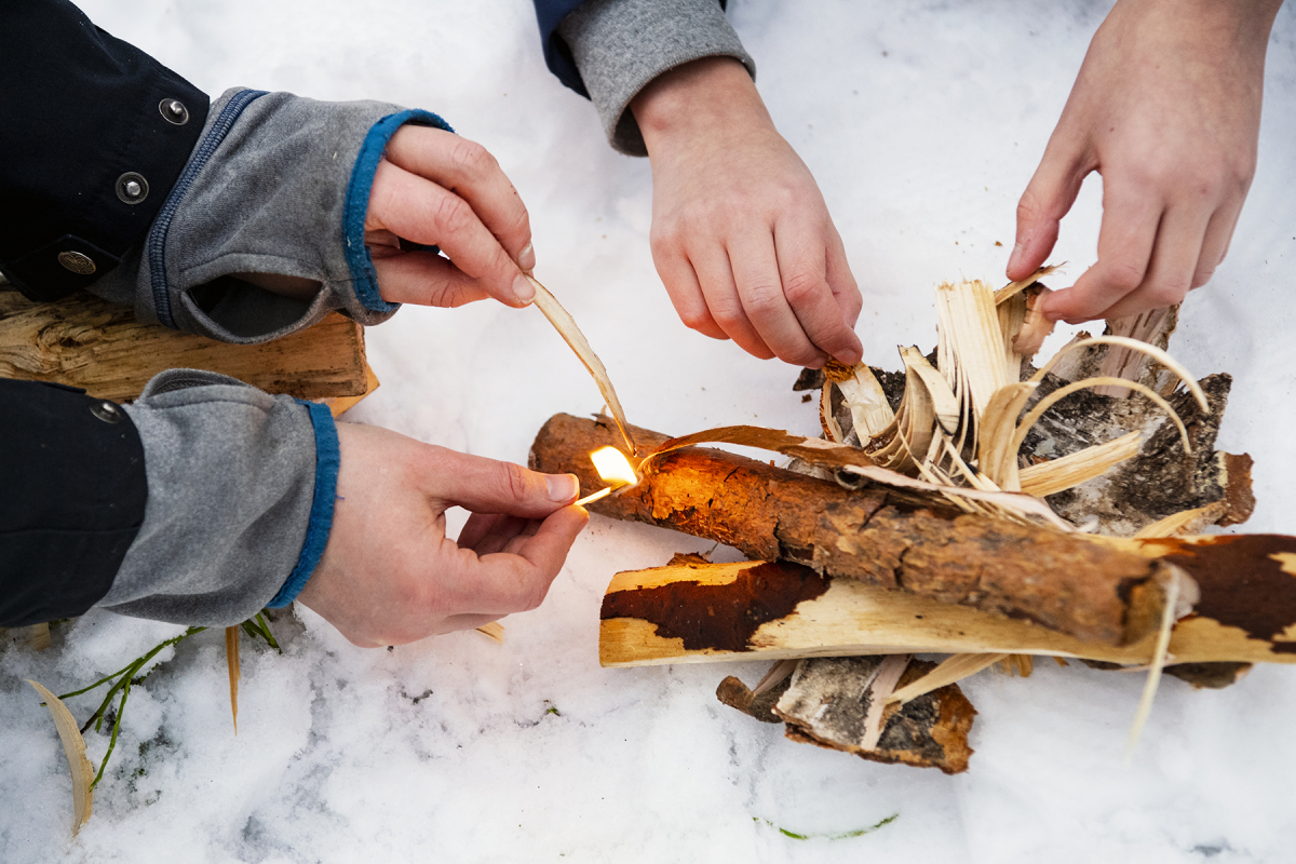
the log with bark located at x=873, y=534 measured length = 31.1cm
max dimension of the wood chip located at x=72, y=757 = 8.8cm
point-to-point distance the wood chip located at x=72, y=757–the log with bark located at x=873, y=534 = 48.6cm
